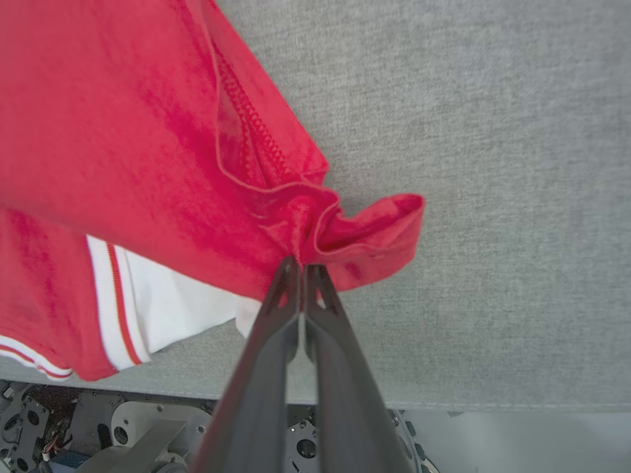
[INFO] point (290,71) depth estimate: 0.134 metres
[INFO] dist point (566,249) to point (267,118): 0.128 metres
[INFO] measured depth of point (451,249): 0.141 metres
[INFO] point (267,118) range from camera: 0.120 metres
